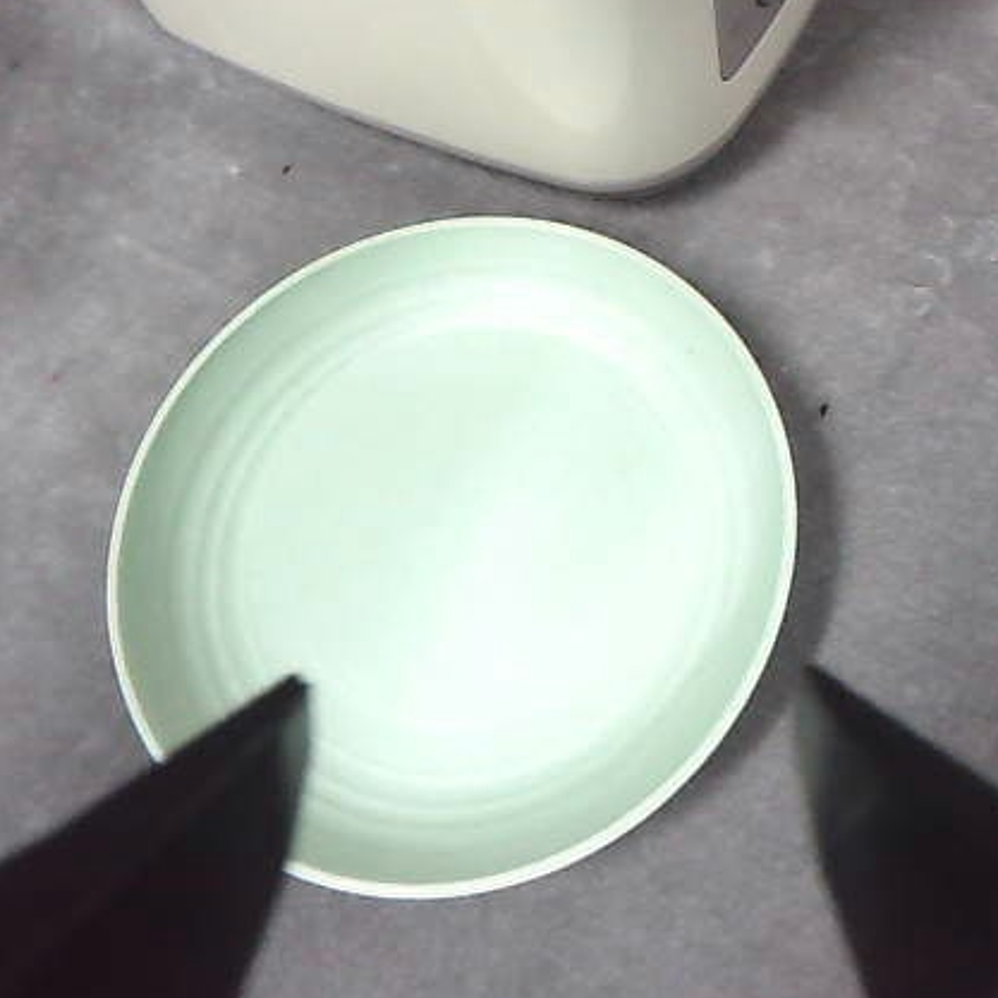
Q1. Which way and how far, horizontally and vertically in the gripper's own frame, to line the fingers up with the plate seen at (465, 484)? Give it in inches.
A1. left 1.1 inches and down 2.3 inches

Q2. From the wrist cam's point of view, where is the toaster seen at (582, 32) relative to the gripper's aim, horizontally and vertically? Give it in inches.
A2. right 0.3 inches and up 2.8 inches

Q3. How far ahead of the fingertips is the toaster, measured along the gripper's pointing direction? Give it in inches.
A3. 7.8 inches

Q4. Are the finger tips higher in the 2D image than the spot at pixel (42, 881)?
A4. yes

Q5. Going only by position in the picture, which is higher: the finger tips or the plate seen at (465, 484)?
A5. the plate seen at (465, 484)

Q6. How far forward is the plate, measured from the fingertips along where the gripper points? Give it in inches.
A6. 8.0 inches

